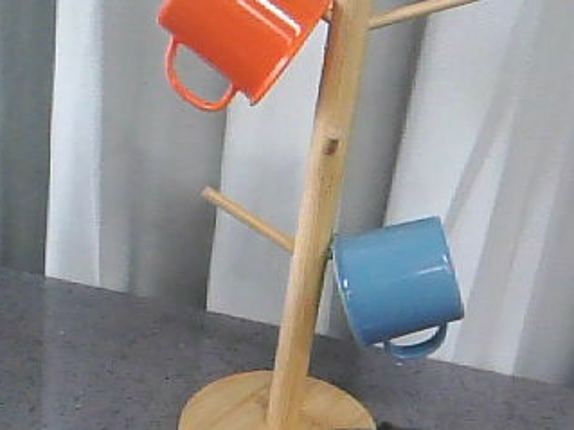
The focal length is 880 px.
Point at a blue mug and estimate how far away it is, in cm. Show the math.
Pixel: (396, 277)
Edges: (343, 305), (455, 279)
Size in pixels = √((455 − 343)² + (305 − 279)²) = 115 px
Real size ≈ 6.7 cm
Distance from the camera = focal length × real size ÷ size in pixels = 880 × 6.7 ÷ 115 = 51.3 cm
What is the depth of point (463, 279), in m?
0.673
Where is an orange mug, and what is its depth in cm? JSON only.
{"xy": [240, 8], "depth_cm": 44.9}
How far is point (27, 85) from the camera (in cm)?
68.4
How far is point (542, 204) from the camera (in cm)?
64.4
